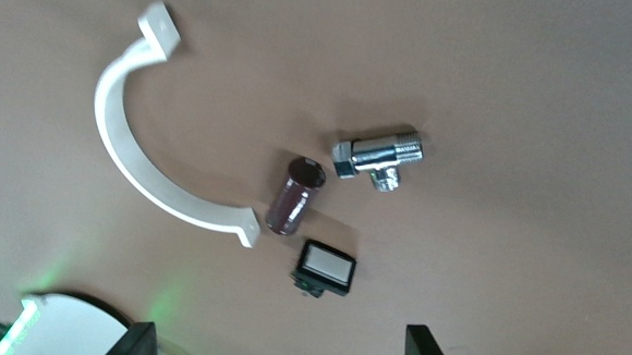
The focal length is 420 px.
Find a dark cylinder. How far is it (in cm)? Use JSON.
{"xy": [294, 195], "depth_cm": 30.6}
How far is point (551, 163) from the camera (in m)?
0.271
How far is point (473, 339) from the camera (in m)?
0.418
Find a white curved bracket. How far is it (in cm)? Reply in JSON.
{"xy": [142, 155], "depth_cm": 35.1}
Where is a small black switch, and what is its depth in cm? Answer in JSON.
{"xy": [325, 268], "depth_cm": 36.2}
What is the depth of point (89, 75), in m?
0.310
